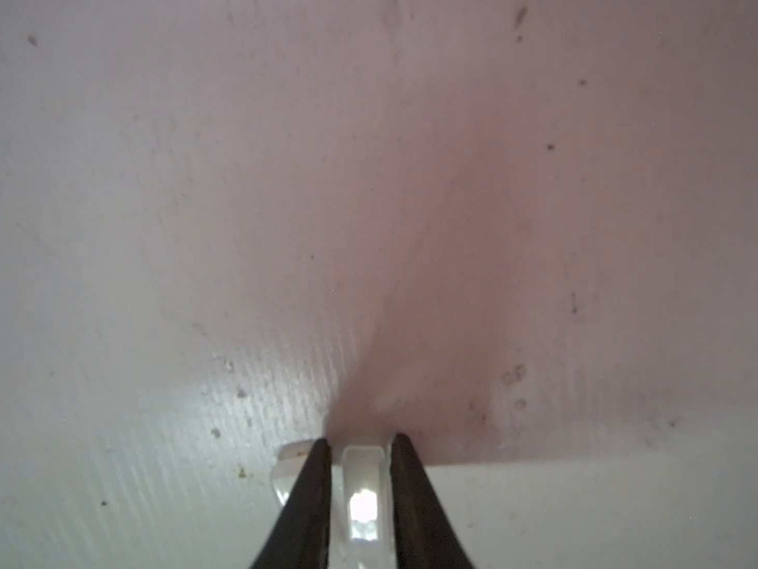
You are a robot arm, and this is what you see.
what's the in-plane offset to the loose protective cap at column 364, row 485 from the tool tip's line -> 0.1 cm left, 0.7 cm down.
